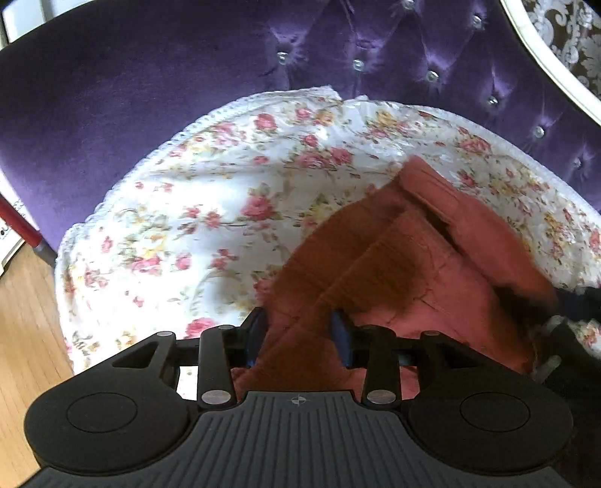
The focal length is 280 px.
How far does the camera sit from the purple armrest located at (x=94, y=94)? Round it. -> 17cm.
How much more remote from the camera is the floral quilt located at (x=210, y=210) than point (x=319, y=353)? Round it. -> 7cm.
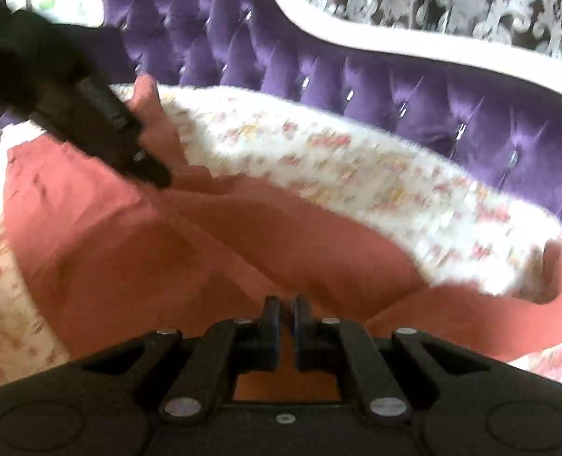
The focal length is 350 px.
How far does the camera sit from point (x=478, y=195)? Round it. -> 40cm.
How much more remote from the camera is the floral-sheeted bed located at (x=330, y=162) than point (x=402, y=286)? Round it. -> 17cm.
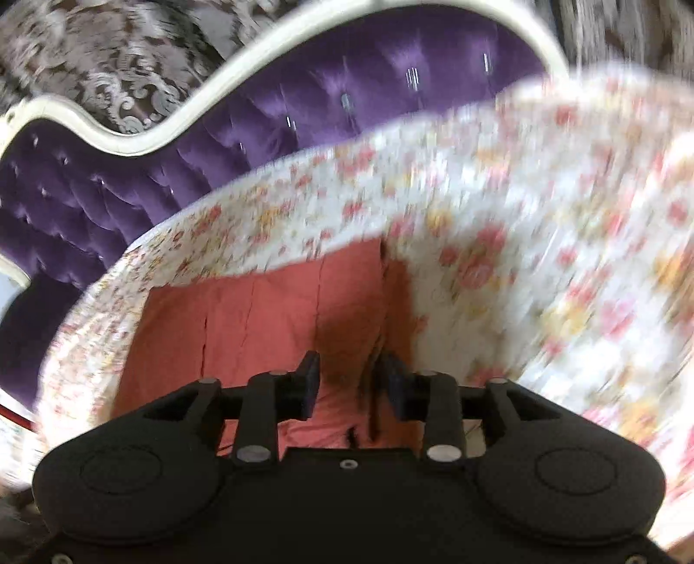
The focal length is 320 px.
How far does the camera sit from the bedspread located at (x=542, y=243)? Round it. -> 19cm.
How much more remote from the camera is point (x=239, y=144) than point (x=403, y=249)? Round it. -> 22cm.
